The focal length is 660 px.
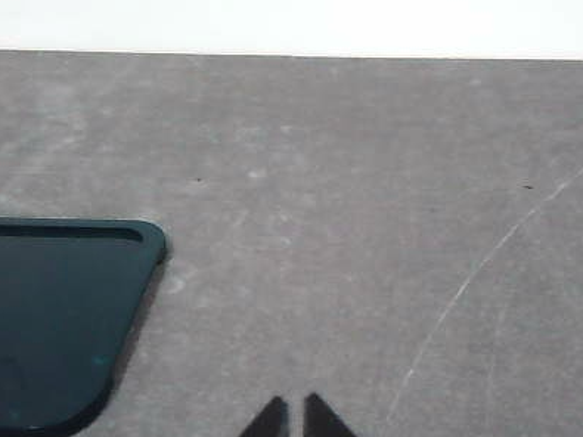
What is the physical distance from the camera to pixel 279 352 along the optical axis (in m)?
0.309

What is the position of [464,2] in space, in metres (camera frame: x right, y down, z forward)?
(0.169, -0.211, 0.668)

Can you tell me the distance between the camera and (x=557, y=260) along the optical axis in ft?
1.239

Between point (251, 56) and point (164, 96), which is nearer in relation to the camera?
point (164, 96)

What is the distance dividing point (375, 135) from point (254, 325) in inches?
9.95

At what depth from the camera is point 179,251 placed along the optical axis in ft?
1.257

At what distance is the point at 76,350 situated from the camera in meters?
0.304

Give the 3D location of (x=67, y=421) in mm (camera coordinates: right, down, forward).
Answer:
(-90, 82, 264)

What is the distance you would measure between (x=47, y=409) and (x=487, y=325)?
0.207 meters

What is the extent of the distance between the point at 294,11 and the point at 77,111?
0.245 metres

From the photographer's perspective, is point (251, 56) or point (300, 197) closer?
point (300, 197)

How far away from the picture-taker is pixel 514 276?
0.364 meters

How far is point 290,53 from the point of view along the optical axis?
702 millimetres

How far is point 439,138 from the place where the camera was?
0.527 meters

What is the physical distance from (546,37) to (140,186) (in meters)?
0.452

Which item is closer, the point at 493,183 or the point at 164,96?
the point at 493,183

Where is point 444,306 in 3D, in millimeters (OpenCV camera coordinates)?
(79, 45, 340)

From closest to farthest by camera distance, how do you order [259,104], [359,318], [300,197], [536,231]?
[359,318], [536,231], [300,197], [259,104]

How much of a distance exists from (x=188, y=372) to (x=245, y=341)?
0.033 metres

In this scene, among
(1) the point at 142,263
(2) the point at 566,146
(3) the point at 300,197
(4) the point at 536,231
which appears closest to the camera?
(1) the point at 142,263

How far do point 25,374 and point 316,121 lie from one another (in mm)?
334

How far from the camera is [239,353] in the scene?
0.308 metres

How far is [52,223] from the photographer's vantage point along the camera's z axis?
0.397m
